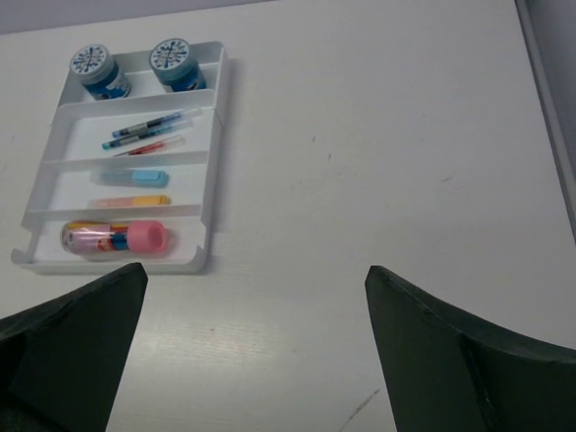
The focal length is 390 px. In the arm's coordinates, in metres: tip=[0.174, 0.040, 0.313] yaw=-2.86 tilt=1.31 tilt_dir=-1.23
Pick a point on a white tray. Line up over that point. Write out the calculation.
White tray: pixel (211, 187)
Where the gripper would land: (323, 357)
Gap right in the image: about -0.135 m
Gap up in the image: about 0.216 m
Image right, in the arm's axes = (cos(yaw), sin(yaw)) = (cos(-2.86), sin(-2.86)) = (-0.961, -0.278)
Image up, in the arm's axes = (-sin(yaw), cos(yaw)) = (0.278, -0.961)
Move = gap right * image right + gap up * image up = -0.135 * (-0.961, -0.278) + 0.216 * (0.278, -0.961) = (0.190, -0.170) m
New position = tip + move = (0.174, 0.040) + (0.190, -0.170) = (0.364, -0.130) m
Distance to move = sqrt(0.190^2 + (-0.170)^2) = 0.255 m
Already lined up (within 0.02 m)? 0.255 >= 0.02, so no
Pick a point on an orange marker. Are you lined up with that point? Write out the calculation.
Orange marker: pixel (132, 201)
Where the gripper would land: (323, 357)
Gap right in the image: about -0.250 m
Gap up in the image: about 0.208 m
Image right, in the arm's axes = (cos(yaw), sin(yaw)) = (cos(-2.86), sin(-2.86)) = (-0.961, -0.278)
Image up, in the arm's axes = (-sin(yaw), cos(yaw)) = (0.278, -0.961)
Move = gap right * image right + gap up * image up = -0.250 * (-0.961, -0.278) + 0.208 * (0.278, -0.961) = (0.298, -0.130) m
New position = tip + move = (0.174, 0.040) + (0.298, -0.130) = (0.472, -0.090) m
Distance to move = sqrt(0.298^2 + (-0.130)^2) = 0.325 m
Lined up (within 0.02 m)? 0.325 >= 0.02, so no
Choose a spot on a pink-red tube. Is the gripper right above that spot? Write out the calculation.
Pink-red tube: pixel (117, 238)
Where the gripper would land: (323, 357)
Gap right in the image: about -0.246 m
Gap up in the image: about 0.141 m
Image right, in the arm's axes = (cos(yaw), sin(yaw)) = (cos(-2.86), sin(-2.86)) = (-0.961, -0.278)
Image up, in the arm's axes = (-sin(yaw), cos(yaw)) = (0.278, -0.961)
Move = gap right * image right + gap up * image up = -0.246 * (-0.961, -0.278) + 0.141 * (0.278, -0.961) = (0.276, -0.067) m
New position = tip + move = (0.174, 0.040) + (0.276, -0.067) = (0.450, -0.027) m
Distance to move = sqrt(0.276^2 + (-0.067)^2) = 0.284 m
Lined up (within 0.02 m)? 0.284 >= 0.02, so no
